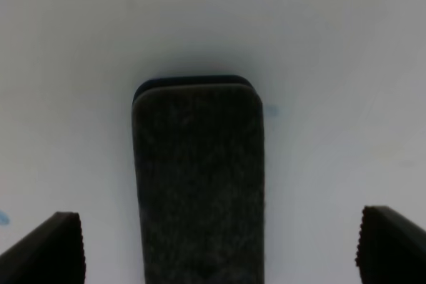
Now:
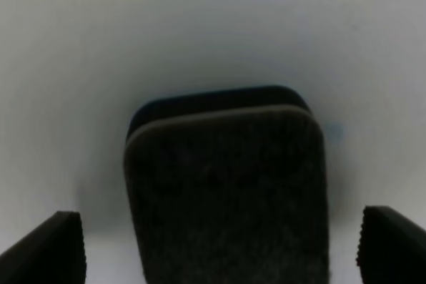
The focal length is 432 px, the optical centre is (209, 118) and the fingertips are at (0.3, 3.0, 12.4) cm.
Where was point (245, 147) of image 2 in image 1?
[211, 107]
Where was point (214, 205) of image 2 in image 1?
[189, 146]
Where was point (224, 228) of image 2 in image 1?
[195, 164]
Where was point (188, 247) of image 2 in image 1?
[170, 176]
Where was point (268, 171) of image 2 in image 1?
[225, 125]
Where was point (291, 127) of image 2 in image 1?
[242, 97]
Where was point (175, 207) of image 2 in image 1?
[164, 146]
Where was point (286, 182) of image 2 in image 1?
[237, 133]
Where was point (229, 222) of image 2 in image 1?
[198, 159]
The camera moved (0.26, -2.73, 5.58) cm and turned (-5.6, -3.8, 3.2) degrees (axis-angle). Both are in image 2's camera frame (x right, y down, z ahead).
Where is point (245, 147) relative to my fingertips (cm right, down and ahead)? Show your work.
Same point in image 1: (211, 107)
Lens distortion: small
Without the rotation = (211, 107) rotated by (5.6, 3.8, -3.2) degrees = (238, 64)
Disparity in y = 64 − 147 = -83 px
Pixels from centre = 64 − 118 = -54 px
Depth = (focal length × move down − pixels from centre × move ahead) / disparity = (432 × (-2.73) − (-54) × 5.58) / (-83) = (-1179.36 − (-301.32)) / (-83) = -878.04 / (-83) = 10.6 cm
Right of the camera = (x − centre x) × depth / focal length = (245 − 209) × 10.6 / 432 = 0.9 cm
Down from the camera = (y − centre y) × depth / focal length = (147 − 118) × 10.6 / 432 = 0.7 cm
Offset = (right, down, depth) − fingertips = (0.9, 0.7, 10.6) − (0.3, 3.0, 12.4) = (0.6, -2.3, -1.8) cm
Between the fingers? no
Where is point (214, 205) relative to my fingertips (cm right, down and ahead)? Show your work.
Same point in image 1: (189, 146)
Lens distortion: small
Without the rotation = (189, 146) rotated by (5.6, 3.8, -3.2) degrees = (218, 104)
Disparity in y = 104 − 205 = -101 px
Pixels from centre = 104 − 118 = -14 px
Depth = (focal length × move down − pixels from centre × move ahead) / disparity = (432 × (-2.73) − (-14) × 5.58) / (-101) = (-1179.36 − (-78.12)) / (-101) = -1101.24 / (-101) = 10.9 cm
Right of the camera = (x − centre x) × depth / focal length = (214 − 209) × 10.9 / 432 = 0.1 cm
Down from the camera = (y − centre y) × depth / focal length = (205 − 118) × 10.9 / 432 = 2.2 cm
Offset = (right, down, depth) − fingertips = (0.1, 2.2, 10.9) − (0.3, 3.0, 12.4) = (-0.2, -0.8, -1.5) cm
Between the fingers? maybe
